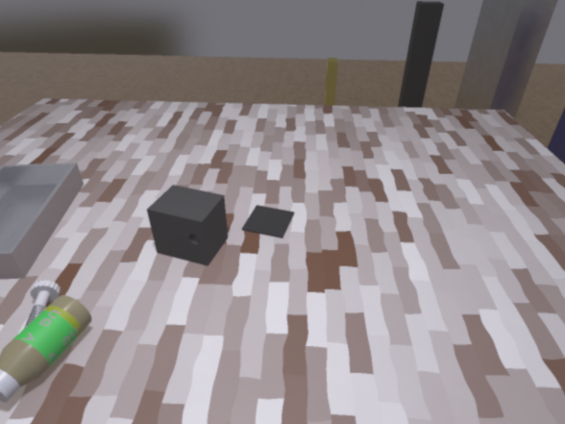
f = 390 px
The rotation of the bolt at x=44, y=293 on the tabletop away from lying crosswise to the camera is 79°.
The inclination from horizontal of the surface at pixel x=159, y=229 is 90°.
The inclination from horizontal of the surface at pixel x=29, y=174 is 90°.
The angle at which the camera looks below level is 36°.
